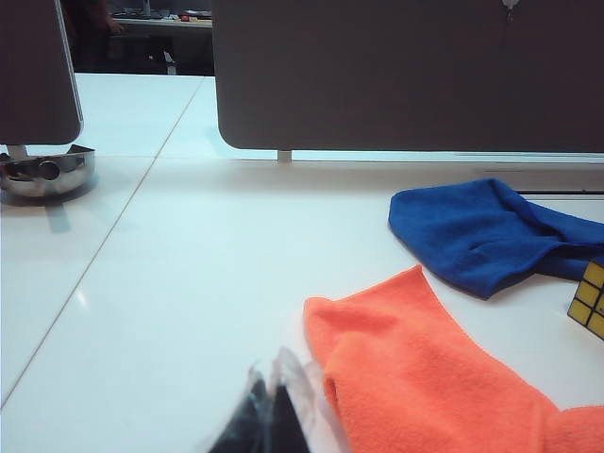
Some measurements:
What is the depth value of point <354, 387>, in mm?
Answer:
It's 258 millimeters away.
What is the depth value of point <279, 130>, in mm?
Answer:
It's 667 millimeters away.
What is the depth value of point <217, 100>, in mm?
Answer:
It's 641 millimeters away.
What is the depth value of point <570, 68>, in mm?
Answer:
It's 660 millimeters away.
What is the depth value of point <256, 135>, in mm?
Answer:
It's 668 millimeters away.
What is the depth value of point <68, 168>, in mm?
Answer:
It's 523 millimeters away.
